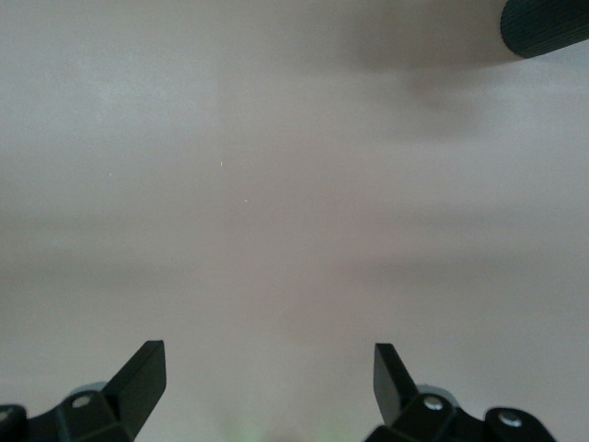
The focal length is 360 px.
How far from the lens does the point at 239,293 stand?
23.30 inches

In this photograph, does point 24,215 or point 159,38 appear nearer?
point 159,38

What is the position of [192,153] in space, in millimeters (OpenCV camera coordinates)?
(-157, -104, 537)

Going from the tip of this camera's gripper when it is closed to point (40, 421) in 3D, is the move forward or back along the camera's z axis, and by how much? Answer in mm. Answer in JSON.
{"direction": "back", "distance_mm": 59}

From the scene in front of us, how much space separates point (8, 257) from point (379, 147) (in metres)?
0.622

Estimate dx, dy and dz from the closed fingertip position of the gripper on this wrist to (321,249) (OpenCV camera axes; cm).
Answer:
(5.0, -1.7, 40.8)

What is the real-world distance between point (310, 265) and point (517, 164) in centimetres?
35.4

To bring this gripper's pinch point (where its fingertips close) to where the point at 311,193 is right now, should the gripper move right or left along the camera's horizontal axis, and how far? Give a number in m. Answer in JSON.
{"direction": "right", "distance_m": 0.033}

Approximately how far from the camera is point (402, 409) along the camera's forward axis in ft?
0.371

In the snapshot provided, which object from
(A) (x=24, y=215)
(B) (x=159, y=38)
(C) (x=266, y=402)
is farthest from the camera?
(C) (x=266, y=402)

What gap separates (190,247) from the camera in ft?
1.879

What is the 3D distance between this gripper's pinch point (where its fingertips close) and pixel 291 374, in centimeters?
51.0

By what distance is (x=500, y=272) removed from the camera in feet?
1.900

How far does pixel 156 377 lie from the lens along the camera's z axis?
14.3 centimetres

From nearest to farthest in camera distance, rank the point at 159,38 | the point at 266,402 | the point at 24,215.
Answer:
the point at 159,38 → the point at 24,215 → the point at 266,402

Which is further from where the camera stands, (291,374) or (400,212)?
(291,374)

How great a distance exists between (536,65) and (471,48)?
0.320 ft

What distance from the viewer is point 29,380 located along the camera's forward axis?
636 millimetres

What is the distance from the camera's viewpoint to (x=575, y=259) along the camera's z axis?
0.572 meters

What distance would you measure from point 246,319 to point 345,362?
0.190 metres

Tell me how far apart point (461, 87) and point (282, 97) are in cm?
26.0

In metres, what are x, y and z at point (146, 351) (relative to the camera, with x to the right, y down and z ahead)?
(-0.059, 0.050, 0.138)

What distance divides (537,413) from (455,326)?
9.69 inches

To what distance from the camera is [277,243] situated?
0.570 m

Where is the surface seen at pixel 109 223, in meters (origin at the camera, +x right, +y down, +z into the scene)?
(-0.297, 0.001, 0.564)

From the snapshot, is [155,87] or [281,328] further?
[281,328]

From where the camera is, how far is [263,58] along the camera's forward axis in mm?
504
